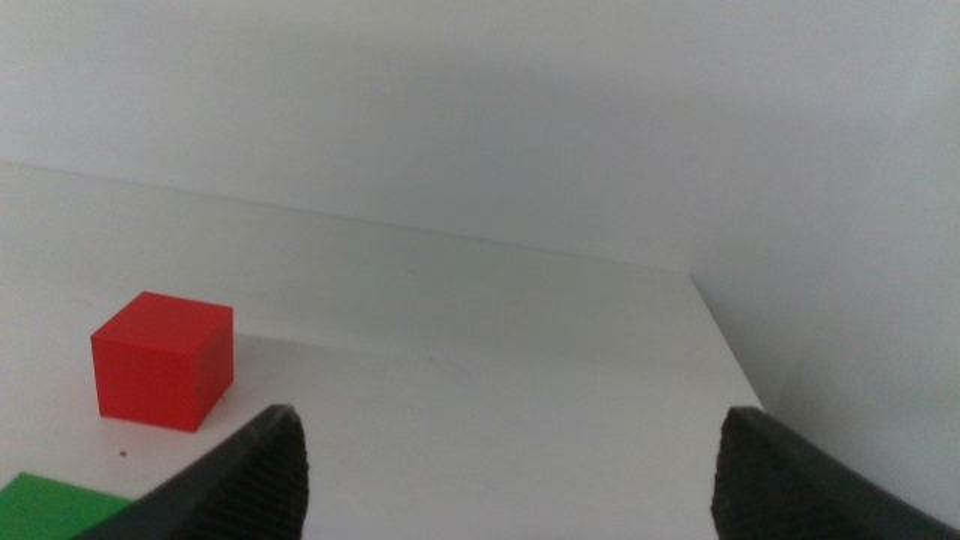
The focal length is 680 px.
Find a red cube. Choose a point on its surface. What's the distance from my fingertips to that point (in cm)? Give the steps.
Where the fingertips would meet: at (517, 449), depth ≈ 11.9 cm
Red cube: at (161, 345), depth ≈ 34.3 cm
Ahead = object depth − fingertip depth = 34.3 − 11.9 = 22.4 cm
Right of the fingertips ≈ -16.7 cm
Down from the fingertips ≈ 0.7 cm
Total distance = √(ahead² + right² + down²) = √(22.4² + (-16.7)² + 0.7²) = 27.9 cm
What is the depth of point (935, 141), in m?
0.550
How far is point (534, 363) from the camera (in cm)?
47.1
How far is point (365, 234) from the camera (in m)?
0.605
